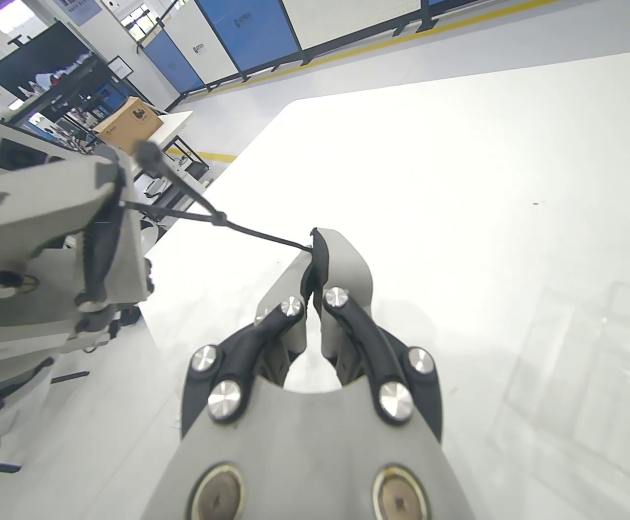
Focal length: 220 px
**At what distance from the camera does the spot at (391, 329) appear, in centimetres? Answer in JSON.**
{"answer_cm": 20.3}

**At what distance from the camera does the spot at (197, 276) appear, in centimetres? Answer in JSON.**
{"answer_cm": 35.7}

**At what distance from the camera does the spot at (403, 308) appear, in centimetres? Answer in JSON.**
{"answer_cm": 20.8}

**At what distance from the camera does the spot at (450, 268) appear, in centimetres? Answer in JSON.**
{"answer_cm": 20.7}

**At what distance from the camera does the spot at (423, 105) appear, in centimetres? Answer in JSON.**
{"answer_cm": 33.6}

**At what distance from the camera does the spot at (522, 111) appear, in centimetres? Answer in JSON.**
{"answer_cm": 25.5}

